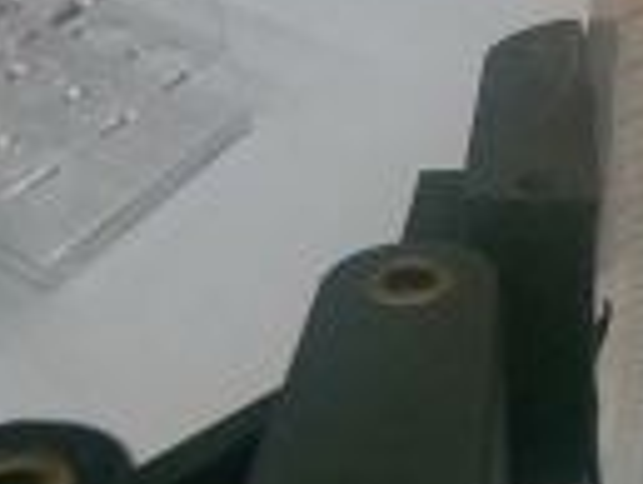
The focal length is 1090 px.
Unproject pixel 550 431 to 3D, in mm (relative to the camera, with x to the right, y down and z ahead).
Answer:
(16, 14, 78)

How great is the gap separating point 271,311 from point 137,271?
0.044 meters

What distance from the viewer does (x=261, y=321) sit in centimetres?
30.0

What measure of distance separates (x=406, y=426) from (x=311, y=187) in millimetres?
275

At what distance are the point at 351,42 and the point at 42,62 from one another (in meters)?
0.099

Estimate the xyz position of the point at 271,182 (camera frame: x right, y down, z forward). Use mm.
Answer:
(-14, -18, 339)

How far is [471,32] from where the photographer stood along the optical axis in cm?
37.6

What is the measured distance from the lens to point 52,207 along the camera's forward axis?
0.345m

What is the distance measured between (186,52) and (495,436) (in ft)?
0.950

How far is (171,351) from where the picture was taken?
300 millimetres

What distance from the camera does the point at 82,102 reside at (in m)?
0.331

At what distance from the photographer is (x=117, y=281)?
323 millimetres

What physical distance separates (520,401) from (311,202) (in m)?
0.254

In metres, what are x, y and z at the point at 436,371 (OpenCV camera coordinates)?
(0.007, 0.007, 0.064)

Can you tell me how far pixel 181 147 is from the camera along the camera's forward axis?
0.353 m

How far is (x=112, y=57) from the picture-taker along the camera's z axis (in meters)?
0.345

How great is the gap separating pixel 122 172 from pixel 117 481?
0.294 metres

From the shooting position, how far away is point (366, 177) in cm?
33.3
